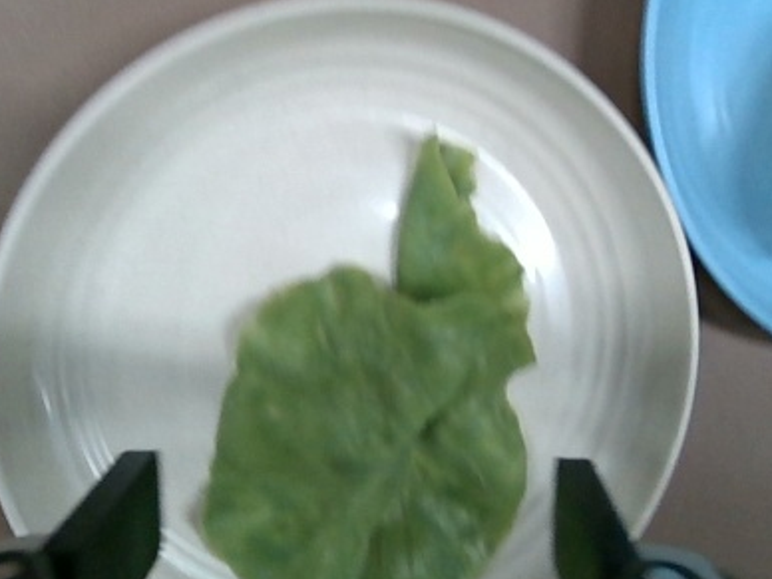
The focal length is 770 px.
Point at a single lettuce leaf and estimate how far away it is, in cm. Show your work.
Pixel: (371, 464)
Edge pixels: (239, 577), (523, 292)
Size in the image = sqrt((523 - 239)^2 + (577 - 292)^2) = 402 px
Actual size: about 11.5 cm
Depth = focal length * actual size / size in the image = 770 * 11.5 / 402 = 22.0 cm
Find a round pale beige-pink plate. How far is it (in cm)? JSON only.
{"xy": [162, 203], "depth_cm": 20.7}
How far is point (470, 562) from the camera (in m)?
0.228
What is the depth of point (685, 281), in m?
0.217
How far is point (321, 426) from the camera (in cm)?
21.9
